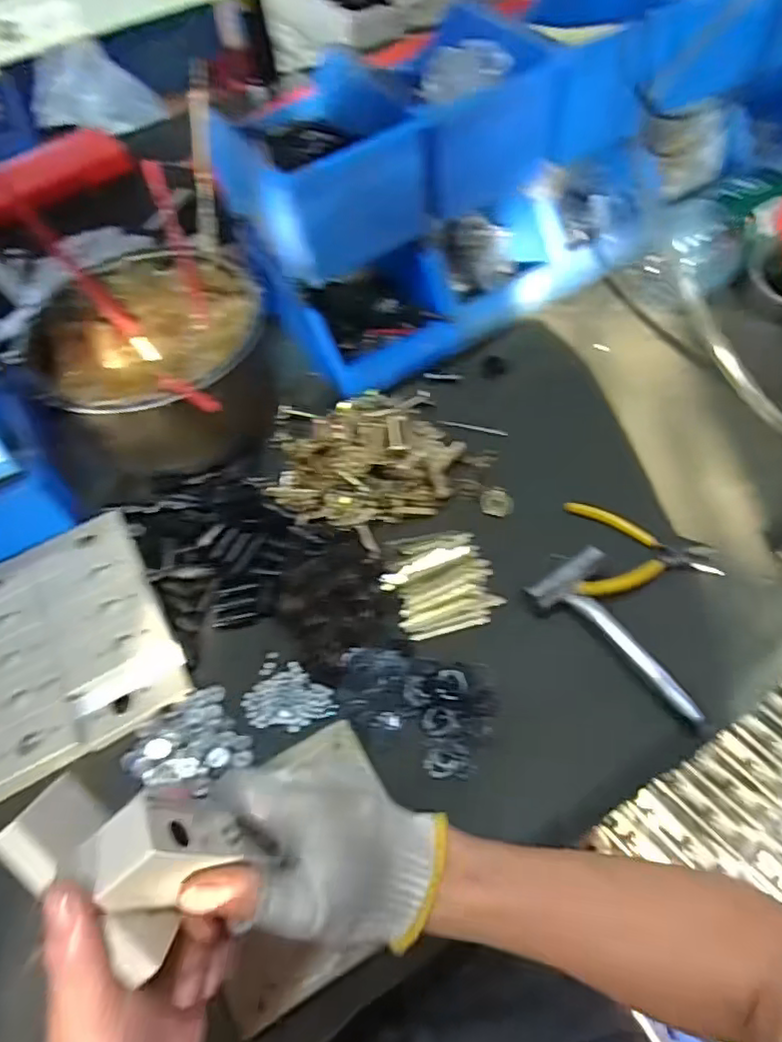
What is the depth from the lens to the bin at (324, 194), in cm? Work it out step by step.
Edges: (231, 214), (422, 120)
Physical size across the line of sight ~ 21.2 cm
Apparent size = sqrt((422 - 231)**2 + (214 - 120)**2) = 213 px
Focal length ~ 620 px
Depth = focal length * physical size / apparent size = 620 * 21.2 / 213 = 61.7 cm
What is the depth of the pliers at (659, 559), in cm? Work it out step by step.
Edges: (563, 505), (723, 575)
Physical size across the line of sight ~ 16.0 cm
Apparent size = sqrt((723 - 563)**2 + (575 - 505)**2) = 175 px
Depth = focal length * physical size / apparent size = 620 * 16.0 / 175 = 56.7 cm
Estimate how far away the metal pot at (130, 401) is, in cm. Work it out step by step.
Edges: (29, 378), (263, 299)
Physical size across the line of sight ~ 26.7 cm
Apparent size = sqrt((263 - 29)**2 + (378 - 299)**2) = 247 px
Depth = focal length * physical size / apparent size = 620 * 26.7 / 247 = 67.0 cm
